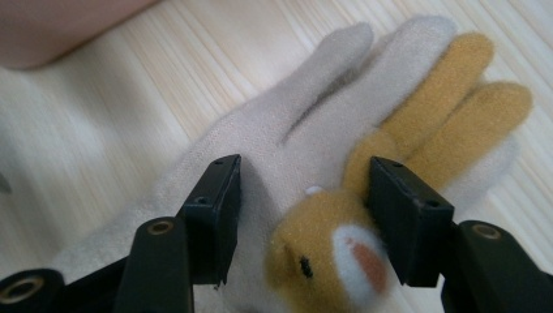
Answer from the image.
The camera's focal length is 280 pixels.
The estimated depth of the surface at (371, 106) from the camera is four inches.
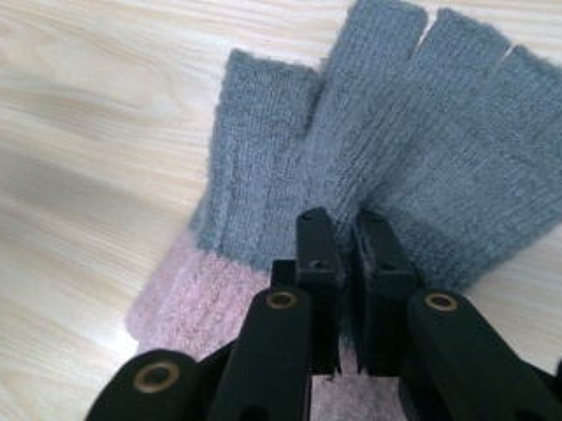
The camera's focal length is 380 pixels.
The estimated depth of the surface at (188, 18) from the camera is nine inches.
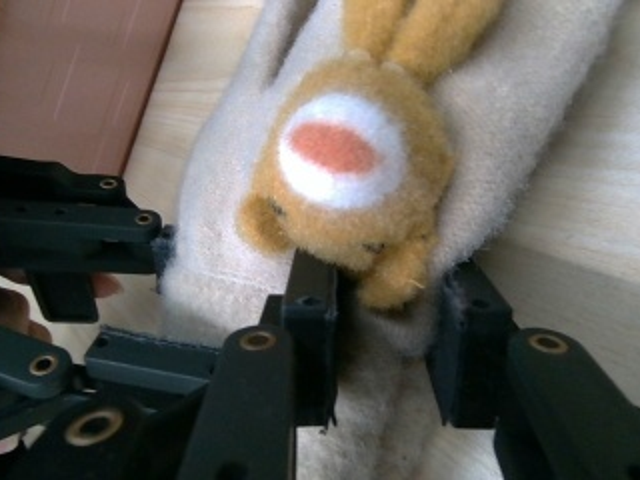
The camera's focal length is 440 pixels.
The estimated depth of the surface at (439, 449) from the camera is four inches.
